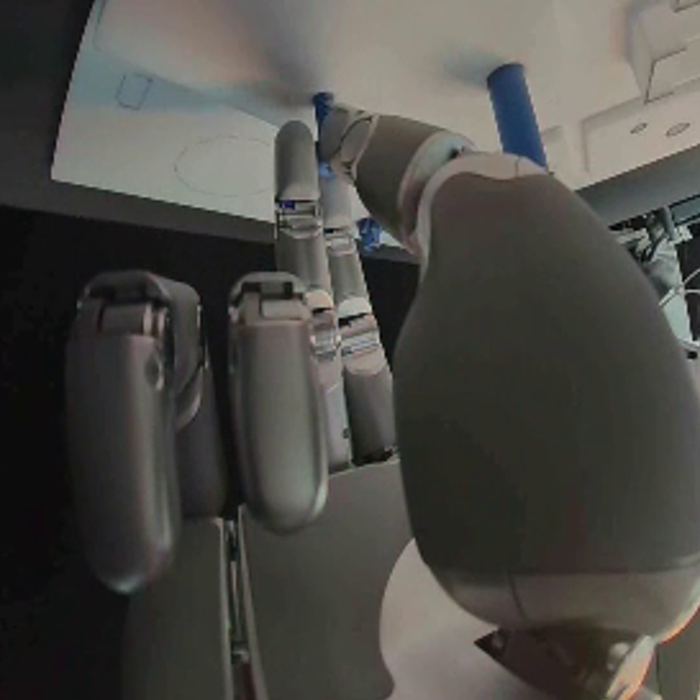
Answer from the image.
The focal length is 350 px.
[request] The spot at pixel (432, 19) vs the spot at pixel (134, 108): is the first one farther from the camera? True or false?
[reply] False
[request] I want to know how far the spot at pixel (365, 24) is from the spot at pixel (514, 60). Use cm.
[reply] 6.9
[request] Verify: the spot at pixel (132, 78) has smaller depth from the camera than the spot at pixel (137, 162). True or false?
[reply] True
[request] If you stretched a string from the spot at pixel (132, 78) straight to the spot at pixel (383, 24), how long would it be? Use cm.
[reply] 9.8
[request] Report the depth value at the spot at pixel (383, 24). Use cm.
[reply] 9.4
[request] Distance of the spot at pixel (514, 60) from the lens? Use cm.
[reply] 11.1
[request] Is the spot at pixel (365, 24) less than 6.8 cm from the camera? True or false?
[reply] False
